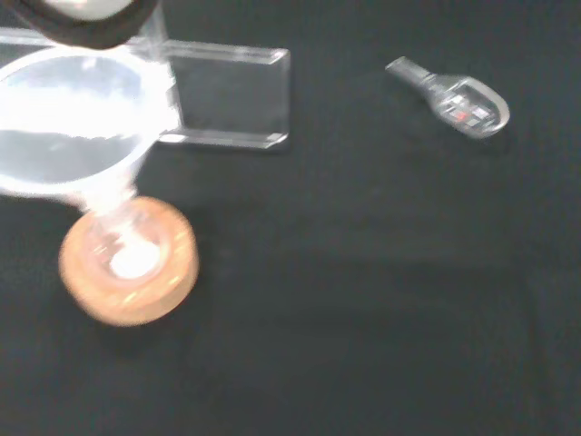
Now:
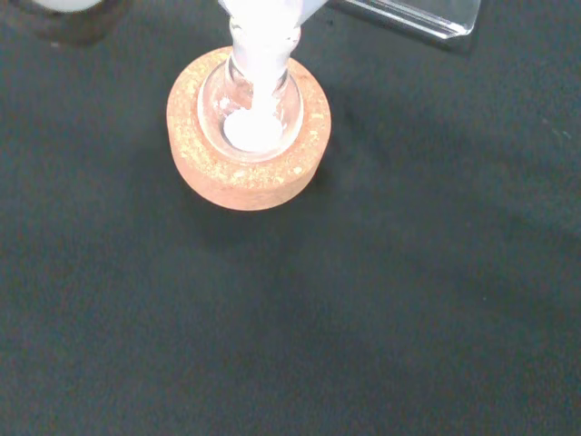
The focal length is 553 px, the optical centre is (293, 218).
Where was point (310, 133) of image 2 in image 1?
[179, 249]
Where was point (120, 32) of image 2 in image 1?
[17, 216]
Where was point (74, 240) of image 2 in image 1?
[17, 388]
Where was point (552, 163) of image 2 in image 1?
[372, 213]
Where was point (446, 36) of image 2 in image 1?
[267, 146]
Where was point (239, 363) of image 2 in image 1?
out of view
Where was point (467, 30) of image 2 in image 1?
[283, 137]
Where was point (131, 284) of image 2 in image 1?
[69, 408]
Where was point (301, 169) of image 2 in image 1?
[178, 277]
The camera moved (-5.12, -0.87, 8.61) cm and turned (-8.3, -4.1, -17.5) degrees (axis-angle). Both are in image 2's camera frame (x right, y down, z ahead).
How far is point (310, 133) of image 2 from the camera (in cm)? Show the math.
Same point in image 1: (179, 249)
Lens distortion: small
With the camera's turn undone = (179, 249) rotated by (8.3, 4.1, 17.5) degrees = (227, 140)
Shift in x = 227 - 310 = -83 px
Pixels from centre = 227 - 293 = -66 px
Depth = (focal length · move right - pixels from centre · move ahead) / shift = (553 · (-5.12) - (-66) · 8.61) / (-83) = (-2831.36 - (-568.26)) / (-83) = -2263.1 / (-83) = 27.3 cm
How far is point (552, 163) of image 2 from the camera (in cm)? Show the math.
Same point in image 1: (372, 213)
Lens distortion: small
With the camera's turn undone = (372, 213) rotated by (8.3, 4.1, 17.5) degrees = (423, 164)
Shift in x = 423 - 552 = -129 px
Pixels from centre = 423 - 293 = 130 px
Depth = (focal length · move right - pixels from centre · move ahead) / shift = (553 · (-5.12) - 130 · 8.61) / (-129) = (-2831.36 - 1119.3) / (-129) = -3950.66 / (-129) = 30.6 cm
